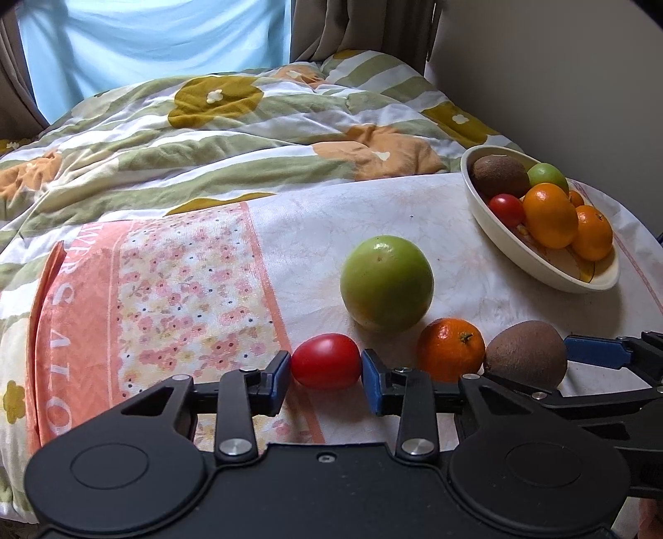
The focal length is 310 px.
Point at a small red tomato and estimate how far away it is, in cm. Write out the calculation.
Location: (325, 361)
Edge pixels: (322, 334), (329, 390)
Span in the image = sqrt((329 - 322)**2 + (390 - 334)**2) = 56 px
Real span ~ 2.7 cm
Distance = focal length * real span / span in the image = 310 * 2.7 / 56 = 14.9 cm
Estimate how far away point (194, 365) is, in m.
0.160
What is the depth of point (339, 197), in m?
0.254
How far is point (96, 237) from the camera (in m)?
0.217
